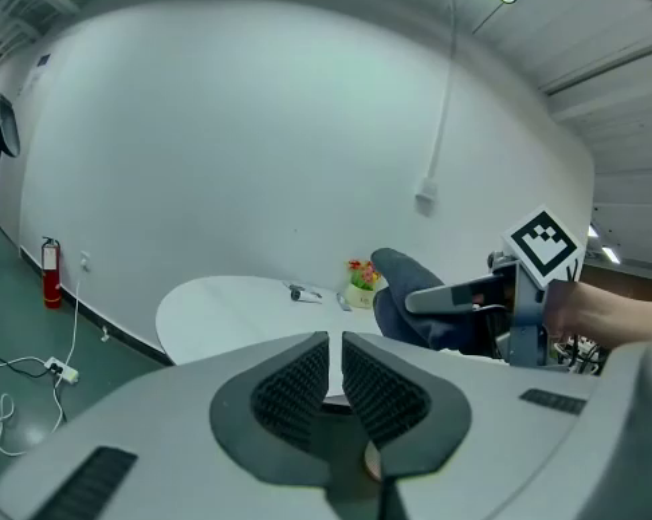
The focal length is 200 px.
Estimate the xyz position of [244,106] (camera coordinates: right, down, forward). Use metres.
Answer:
(-0.375, -0.674, 0.720)

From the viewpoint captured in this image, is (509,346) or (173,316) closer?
(509,346)

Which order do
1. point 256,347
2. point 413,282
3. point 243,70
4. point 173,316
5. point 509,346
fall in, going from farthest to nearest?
point 243,70, point 173,316, point 413,282, point 509,346, point 256,347

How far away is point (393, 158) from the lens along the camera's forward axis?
0.807 m

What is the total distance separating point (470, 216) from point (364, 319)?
753 millimetres

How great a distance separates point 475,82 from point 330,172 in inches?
41.49

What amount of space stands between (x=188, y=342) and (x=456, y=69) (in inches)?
63.71

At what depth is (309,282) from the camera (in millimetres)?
900

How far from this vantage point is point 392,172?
2.688 feet

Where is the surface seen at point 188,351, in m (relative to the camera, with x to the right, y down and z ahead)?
(-0.260, 0.181, 0.338)

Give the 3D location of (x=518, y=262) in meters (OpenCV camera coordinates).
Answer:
(0.178, 0.008, 0.145)

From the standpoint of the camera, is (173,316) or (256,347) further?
(173,316)

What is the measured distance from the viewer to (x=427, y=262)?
3.005ft

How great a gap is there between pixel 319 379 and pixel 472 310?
17.3cm

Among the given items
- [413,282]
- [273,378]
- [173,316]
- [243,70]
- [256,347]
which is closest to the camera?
[273,378]

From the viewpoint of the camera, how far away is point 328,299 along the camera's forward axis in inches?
31.79

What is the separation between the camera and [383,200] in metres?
0.844

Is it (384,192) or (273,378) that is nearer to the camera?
(273,378)

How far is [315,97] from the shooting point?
2.389 ft

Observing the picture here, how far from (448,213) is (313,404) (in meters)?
1.027

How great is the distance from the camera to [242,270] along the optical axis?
87.2 cm

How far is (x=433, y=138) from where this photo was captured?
0.792m

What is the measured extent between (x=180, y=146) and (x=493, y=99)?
1726 millimetres
